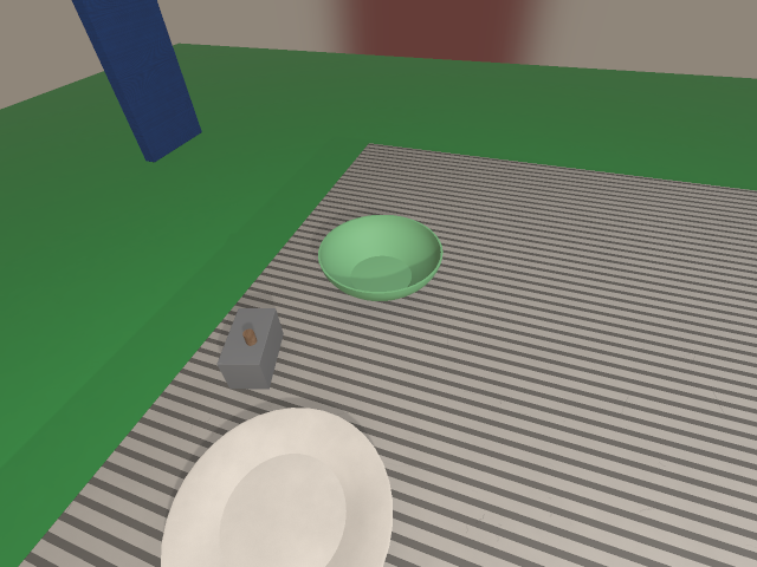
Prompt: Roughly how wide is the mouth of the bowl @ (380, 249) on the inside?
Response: 17.8 cm

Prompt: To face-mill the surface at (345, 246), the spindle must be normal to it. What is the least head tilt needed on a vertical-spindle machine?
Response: 48 degrees

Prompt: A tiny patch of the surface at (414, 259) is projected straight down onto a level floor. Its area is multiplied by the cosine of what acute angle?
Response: 38 degrees

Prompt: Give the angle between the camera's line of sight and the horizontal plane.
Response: 44 degrees

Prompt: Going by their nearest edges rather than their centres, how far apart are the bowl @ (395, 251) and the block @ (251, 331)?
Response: 8.4 cm

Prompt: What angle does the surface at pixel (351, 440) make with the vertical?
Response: 70 degrees

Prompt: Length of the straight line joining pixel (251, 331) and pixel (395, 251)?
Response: 28.3 cm

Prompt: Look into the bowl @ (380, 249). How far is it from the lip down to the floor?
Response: 5.2 cm

